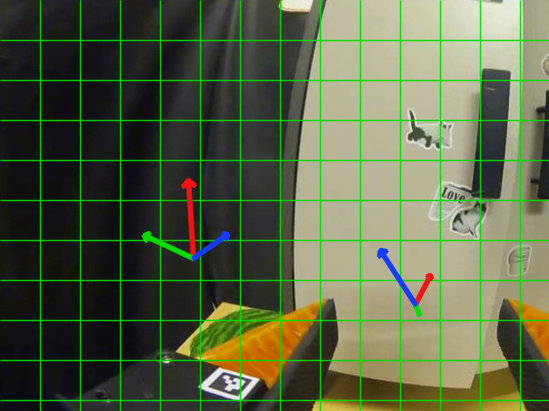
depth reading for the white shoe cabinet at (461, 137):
28.7 centimetres
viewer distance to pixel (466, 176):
29.1 centimetres
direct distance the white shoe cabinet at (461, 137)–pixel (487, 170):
5.2 centimetres
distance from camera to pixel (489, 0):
24.2 centimetres
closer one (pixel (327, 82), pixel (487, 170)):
Pixel (487, 170)
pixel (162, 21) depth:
67.0 centimetres
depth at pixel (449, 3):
26.8 centimetres
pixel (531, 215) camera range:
30.1 centimetres
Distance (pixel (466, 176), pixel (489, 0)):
24.5 centimetres
